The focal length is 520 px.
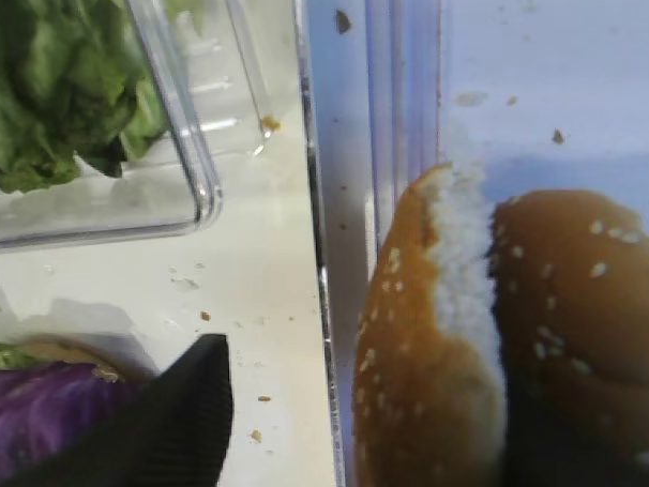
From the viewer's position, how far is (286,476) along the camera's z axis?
0.232m

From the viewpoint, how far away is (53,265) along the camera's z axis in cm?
21.6

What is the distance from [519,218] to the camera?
10.1 cm

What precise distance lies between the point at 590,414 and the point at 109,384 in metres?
0.180

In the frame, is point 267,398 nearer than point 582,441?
No

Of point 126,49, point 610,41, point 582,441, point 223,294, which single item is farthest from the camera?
point 223,294

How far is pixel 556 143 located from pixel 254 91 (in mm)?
88

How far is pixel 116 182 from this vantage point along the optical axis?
0.618ft

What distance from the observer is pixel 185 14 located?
0.149m

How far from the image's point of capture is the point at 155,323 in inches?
8.42

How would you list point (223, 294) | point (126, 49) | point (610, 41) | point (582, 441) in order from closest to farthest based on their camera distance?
point (582, 441) < point (610, 41) < point (126, 49) < point (223, 294)

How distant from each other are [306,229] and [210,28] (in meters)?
0.068

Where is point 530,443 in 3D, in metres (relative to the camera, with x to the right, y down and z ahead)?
(0.030, 0.029, 0.077)

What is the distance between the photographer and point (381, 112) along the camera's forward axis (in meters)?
0.152

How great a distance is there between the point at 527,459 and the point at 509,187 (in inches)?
3.73

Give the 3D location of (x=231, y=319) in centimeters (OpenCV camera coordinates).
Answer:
(-3.5, 2.9, 20.1)

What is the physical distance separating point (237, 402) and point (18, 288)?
105mm

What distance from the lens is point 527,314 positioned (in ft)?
0.310

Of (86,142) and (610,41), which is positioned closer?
(610,41)

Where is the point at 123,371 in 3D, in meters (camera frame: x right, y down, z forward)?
(-0.087, 0.056, 0.232)

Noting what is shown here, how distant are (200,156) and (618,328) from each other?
0.434 ft

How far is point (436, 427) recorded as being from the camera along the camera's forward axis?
76 millimetres

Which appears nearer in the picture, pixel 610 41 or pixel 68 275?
pixel 610 41
